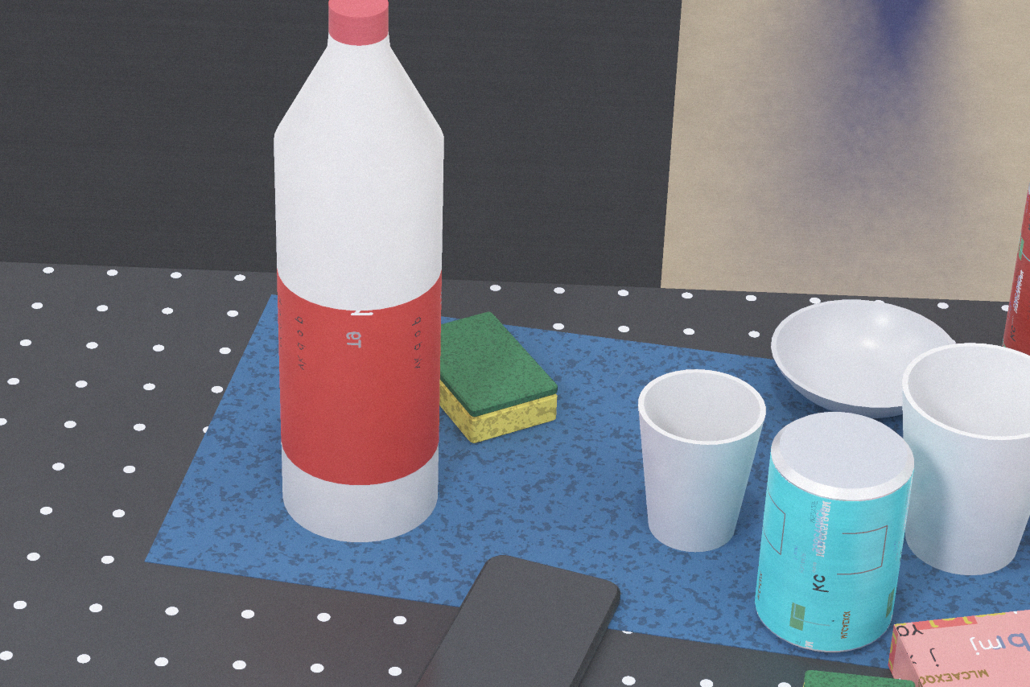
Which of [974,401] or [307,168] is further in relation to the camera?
[974,401]

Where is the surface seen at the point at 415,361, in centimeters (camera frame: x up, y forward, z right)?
(-1.0, 140.6, -5.3)

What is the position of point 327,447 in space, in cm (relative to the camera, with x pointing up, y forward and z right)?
(-5.6, 142.7, -10.2)

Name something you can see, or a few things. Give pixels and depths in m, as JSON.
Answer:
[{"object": "cup", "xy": [965, 469], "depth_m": 1.401}, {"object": "bottle", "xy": [359, 288], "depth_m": 1.364}]

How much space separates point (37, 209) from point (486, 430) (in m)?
1.396

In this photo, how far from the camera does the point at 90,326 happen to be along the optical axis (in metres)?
1.627

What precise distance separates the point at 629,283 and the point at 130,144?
1.821 ft

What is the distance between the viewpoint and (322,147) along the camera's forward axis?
1.329 metres

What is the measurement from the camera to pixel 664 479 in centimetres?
143.4

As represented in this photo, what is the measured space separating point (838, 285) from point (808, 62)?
54.8 cm

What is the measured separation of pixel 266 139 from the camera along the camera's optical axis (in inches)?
109.01

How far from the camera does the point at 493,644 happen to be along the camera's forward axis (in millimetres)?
1381

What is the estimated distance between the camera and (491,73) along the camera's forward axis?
2717mm

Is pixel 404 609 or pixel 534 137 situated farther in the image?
pixel 534 137

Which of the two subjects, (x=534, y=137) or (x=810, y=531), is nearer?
(x=810, y=531)

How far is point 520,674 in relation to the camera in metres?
1.363

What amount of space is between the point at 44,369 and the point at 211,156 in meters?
1.215

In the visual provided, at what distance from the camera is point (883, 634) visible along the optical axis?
140.4 cm
